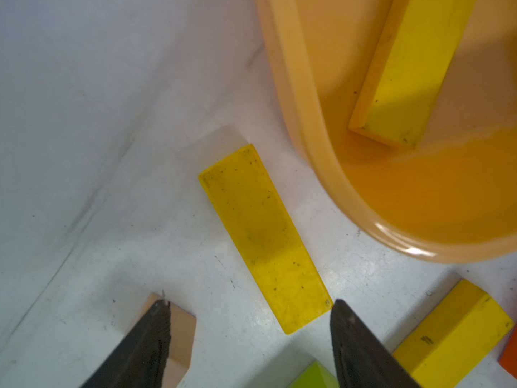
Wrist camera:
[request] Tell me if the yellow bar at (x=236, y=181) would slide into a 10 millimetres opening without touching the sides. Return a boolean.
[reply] False
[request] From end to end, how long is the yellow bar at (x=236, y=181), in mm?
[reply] Roughly 92 millimetres.
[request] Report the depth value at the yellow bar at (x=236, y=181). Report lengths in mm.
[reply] Roughly 112 millimetres.
